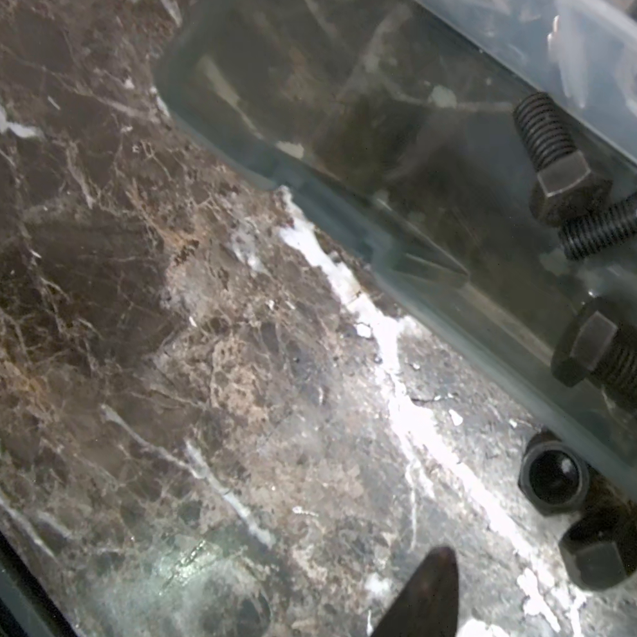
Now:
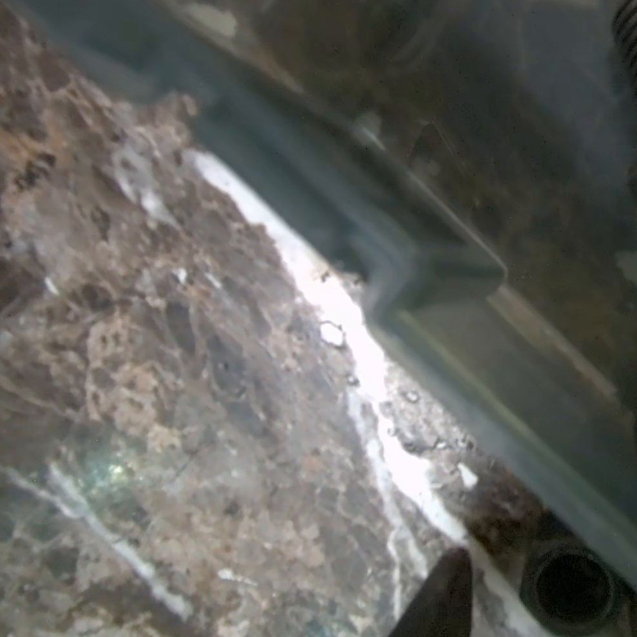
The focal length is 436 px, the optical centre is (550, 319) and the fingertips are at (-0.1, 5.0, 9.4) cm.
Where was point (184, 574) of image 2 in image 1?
[270, 513]
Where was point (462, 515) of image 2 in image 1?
[455, 447]
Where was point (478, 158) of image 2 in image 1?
[448, 208]
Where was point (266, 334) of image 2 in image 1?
[323, 335]
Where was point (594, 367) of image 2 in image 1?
[532, 331]
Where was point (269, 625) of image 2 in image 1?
[327, 546]
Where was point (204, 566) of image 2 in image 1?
[283, 505]
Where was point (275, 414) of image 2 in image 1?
[329, 389]
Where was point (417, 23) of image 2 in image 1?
[407, 135]
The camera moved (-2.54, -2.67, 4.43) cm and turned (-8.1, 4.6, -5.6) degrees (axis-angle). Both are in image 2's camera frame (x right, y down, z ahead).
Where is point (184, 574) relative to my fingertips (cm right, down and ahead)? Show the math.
Same point in image 1: (270, 513)
Lens distortion: small
Without the rotation = (270, 513) rotated by (8.1, -4.6, 5.6) degrees = (218, 422)
Shift in y = 422 - 574 = -152 px
Pixels from centre = 422 - 319 = 103 px
Depth = (focal length · move down - pixels from centre · move ahead) / shift = (436 · (-2.67) - 103 · 4.43) / (-152) = (-1164.12 - 456.29) / (-152) = -1620.41 / (-152) = 10.7 cm
Right of the camera ≈ -9.0 cm
Down from the camera ≈ 5.9 cm
Offset = (right, down, depth) - fingertips = (-9.0, 5.9, 10.7) - (-0.1, 5.0, 9.4) = (-8.9, 0.9, 1.3) cm
Between the fingers? no
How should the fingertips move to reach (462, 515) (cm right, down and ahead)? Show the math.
Same point in image 1: (455, 447)
Lens distortion: small
Without the rotation = (455, 447) rotated by (8.1, -4.6, 5.6) degrees = (412, 373)
Shift in y = 373 - 515 = -142 px
Pixels from centre = 373 - 319 = 54 px
Depth = (focal length · move down - pixels from centre · move ahead) / shift = (436 · (-2.67) - 54 · 4.43) / (-142) = (-1164.12 - 239.22) / (-142) = -1403.34 / (-142) = 9.9 cm
Right of the camera ≈ -2.0 cm
Down from the camera ≈ 4.2 cm
Offset = (right, down, depth) - fingertips = (-2.0, 4.2, 9.9) - (-0.1, 5.0, 9.4) = (-1.9, -0.8, 0.5) cm
Between the fingers? maybe
